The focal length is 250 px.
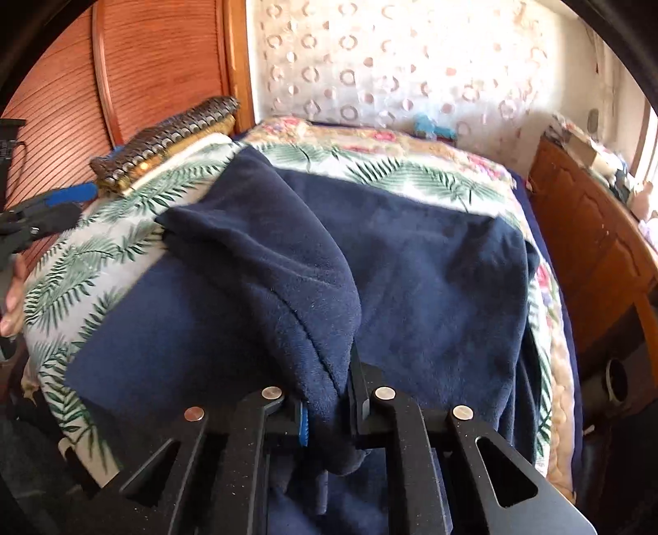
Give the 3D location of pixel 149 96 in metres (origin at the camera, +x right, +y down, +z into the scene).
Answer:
(-0.712, -0.741, 0.622)

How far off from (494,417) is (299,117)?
233.4cm

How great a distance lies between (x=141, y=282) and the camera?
15.8 centimetres

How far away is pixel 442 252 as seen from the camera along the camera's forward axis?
180 millimetres

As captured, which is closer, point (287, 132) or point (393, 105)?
point (287, 132)

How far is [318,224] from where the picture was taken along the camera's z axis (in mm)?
163

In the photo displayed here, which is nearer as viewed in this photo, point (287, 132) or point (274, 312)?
point (274, 312)

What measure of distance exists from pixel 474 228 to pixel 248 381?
20.3 centimetres

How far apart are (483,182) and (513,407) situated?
43.11 inches

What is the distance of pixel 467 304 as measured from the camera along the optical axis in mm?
149

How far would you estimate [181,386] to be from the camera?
0.362ft

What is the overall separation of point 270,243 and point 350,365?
0.294 feet

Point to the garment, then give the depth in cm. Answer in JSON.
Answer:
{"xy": [432, 268], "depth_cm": 17.1}

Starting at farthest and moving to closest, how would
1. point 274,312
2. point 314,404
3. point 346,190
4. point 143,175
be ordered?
point 143,175, point 346,190, point 274,312, point 314,404

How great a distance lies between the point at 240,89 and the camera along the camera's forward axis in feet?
5.268

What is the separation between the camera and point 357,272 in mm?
169

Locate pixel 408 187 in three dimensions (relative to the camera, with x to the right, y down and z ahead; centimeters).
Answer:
(9.8, -11.2, 28.0)

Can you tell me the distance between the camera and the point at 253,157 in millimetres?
246
